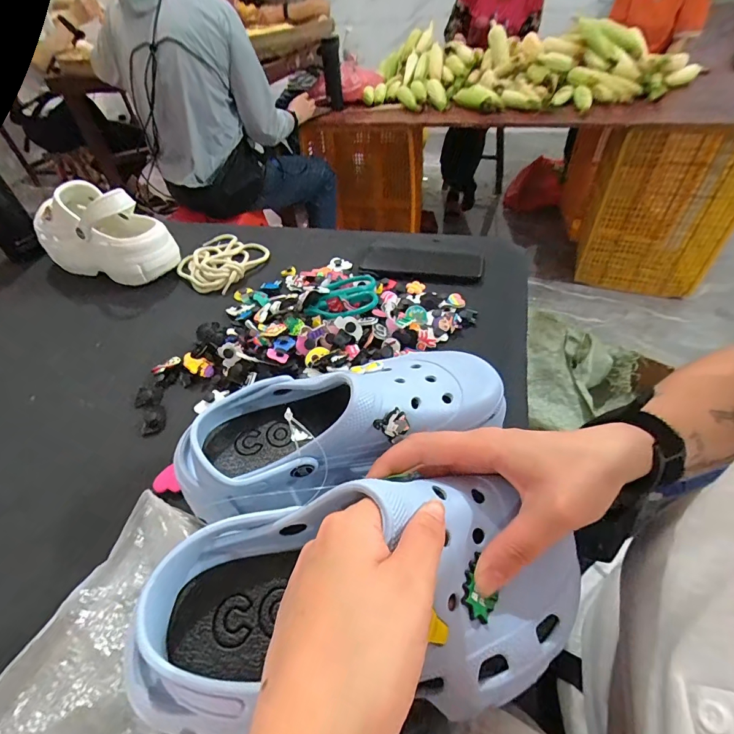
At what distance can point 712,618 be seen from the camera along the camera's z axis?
197mm

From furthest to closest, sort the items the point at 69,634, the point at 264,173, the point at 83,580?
1. the point at 264,173
2. the point at 83,580
3. the point at 69,634

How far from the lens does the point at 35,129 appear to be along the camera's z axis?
1999mm

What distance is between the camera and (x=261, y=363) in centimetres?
40.0

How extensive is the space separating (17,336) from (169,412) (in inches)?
11.01

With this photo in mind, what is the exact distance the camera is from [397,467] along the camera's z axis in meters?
0.228

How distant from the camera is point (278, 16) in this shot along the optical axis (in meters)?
2.122

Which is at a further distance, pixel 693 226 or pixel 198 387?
pixel 693 226

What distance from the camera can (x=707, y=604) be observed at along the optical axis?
0.201m

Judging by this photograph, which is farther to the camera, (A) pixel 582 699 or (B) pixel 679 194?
(B) pixel 679 194

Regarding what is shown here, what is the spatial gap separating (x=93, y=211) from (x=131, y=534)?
1.403ft

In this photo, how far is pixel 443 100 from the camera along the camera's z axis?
1.590m

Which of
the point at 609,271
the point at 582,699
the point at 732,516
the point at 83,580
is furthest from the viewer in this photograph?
the point at 609,271

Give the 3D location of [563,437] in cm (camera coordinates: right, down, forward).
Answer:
(11.4, 4.1, 22.5)

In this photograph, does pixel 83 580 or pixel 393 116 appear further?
pixel 393 116

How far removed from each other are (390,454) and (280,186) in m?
1.458

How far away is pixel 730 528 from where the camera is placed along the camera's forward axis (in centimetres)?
20.9

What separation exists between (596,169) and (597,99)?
74.9cm

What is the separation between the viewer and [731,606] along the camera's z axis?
0.192 meters

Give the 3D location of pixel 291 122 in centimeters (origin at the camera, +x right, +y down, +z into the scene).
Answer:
(-26.6, -85.7, 135.6)

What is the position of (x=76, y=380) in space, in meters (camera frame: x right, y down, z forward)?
(-0.328, 0.015, 0.437)

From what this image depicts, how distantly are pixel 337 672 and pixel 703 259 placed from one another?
2033mm

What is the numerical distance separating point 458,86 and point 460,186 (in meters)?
0.843
